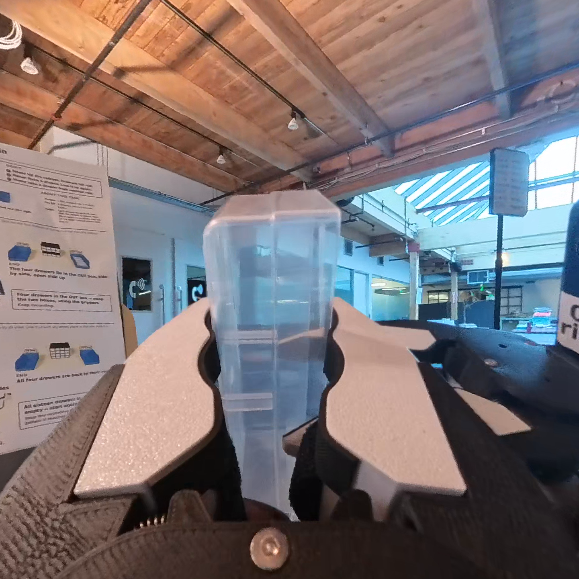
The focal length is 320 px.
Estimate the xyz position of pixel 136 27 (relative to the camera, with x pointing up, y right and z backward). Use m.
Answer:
(2.136, -1.303, -2.916)

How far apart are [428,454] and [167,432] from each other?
0.184ft

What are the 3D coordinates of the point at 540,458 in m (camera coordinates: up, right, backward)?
(-0.059, 0.085, -0.109)

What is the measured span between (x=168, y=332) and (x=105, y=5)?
12.090ft

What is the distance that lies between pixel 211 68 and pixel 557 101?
134.48 inches

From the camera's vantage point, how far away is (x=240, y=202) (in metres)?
0.114

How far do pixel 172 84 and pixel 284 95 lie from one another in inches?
46.33

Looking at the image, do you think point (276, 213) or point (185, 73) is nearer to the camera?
point (276, 213)

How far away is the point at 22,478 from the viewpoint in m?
0.056

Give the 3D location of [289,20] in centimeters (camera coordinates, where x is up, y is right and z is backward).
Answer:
(207.6, -2.8, -283.9)

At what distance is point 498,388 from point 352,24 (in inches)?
141.33

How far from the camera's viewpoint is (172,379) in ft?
0.269

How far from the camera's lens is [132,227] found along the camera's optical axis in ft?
15.914

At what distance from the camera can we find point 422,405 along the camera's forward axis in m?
0.077

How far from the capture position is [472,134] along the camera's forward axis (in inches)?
159.05

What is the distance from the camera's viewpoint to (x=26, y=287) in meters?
0.424

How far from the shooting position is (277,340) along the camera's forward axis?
106 millimetres

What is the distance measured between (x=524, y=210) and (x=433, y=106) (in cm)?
277.4

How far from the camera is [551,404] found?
13.0cm
